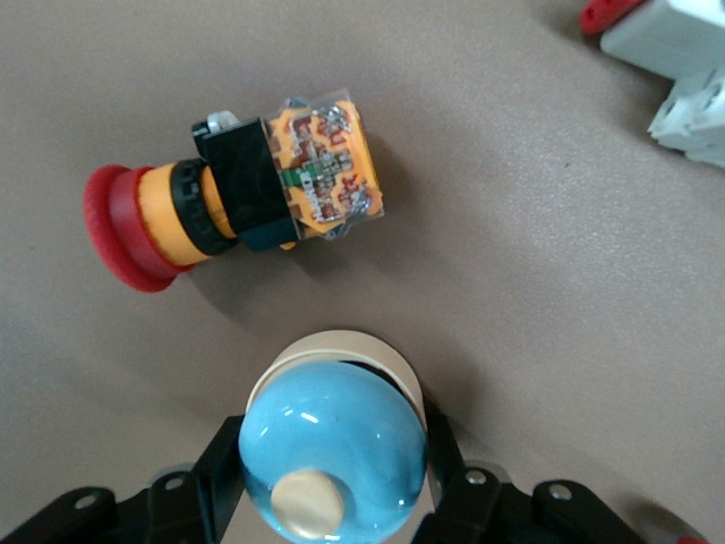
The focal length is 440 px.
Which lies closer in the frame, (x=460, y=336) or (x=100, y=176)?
(x=100, y=176)

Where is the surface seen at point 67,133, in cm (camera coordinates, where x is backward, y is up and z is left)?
(-14.6, 4.7, 10.0)

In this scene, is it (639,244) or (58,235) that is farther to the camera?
(58,235)

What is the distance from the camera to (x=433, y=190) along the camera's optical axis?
0.134m

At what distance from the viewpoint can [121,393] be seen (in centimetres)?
16.7

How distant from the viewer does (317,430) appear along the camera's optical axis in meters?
0.121

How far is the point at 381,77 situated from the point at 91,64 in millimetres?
94

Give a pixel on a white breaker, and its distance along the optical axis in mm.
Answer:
[681,67], 108 mm

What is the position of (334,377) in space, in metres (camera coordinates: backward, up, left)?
(-0.128, -0.030, 0.009)

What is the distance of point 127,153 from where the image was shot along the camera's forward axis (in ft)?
0.475

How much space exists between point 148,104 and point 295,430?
0.111 meters

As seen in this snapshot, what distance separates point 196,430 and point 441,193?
0.413 feet

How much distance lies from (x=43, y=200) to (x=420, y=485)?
15.9 centimetres

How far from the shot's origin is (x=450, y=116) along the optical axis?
0.422 feet

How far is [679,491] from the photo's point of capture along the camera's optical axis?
5.73 inches

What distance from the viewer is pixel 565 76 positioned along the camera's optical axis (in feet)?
0.400

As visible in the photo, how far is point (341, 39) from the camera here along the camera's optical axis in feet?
0.419
